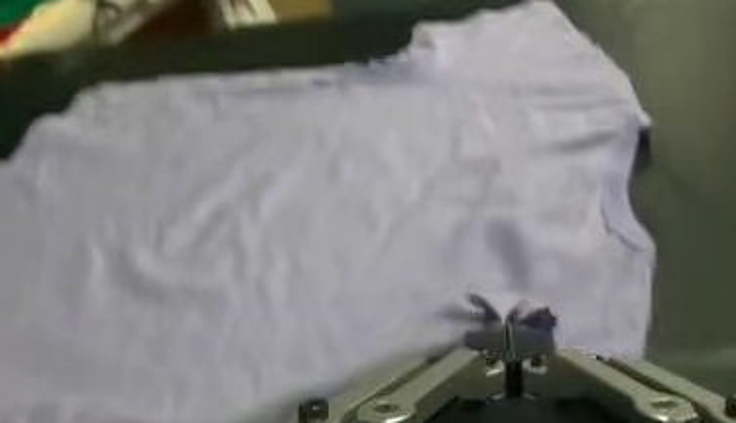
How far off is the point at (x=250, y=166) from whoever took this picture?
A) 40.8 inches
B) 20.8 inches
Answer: B) 20.8 inches
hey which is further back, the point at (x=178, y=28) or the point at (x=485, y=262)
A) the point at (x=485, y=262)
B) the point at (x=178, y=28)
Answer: B) the point at (x=178, y=28)
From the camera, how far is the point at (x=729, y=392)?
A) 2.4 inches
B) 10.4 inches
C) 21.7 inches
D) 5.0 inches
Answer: B) 10.4 inches
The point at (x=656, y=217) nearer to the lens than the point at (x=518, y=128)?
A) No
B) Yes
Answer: B) Yes
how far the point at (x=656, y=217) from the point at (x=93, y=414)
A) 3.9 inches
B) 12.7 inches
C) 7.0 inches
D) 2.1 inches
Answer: B) 12.7 inches
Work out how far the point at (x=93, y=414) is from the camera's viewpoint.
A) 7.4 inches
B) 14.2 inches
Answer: B) 14.2 inches
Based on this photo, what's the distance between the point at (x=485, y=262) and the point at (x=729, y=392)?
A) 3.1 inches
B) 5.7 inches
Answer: B) 5.7 inches
